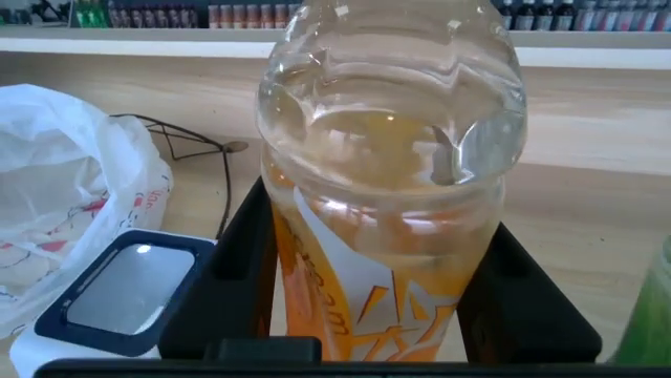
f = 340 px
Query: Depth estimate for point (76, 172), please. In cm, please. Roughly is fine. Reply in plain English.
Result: The camera sees point (76, 172) at a depth of 48 centimeters.
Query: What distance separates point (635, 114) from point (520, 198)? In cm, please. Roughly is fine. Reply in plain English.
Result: The actual distance between point (635, 114) and point (520, 198) is close to 17 centimeters.
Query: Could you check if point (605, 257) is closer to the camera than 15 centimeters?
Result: no
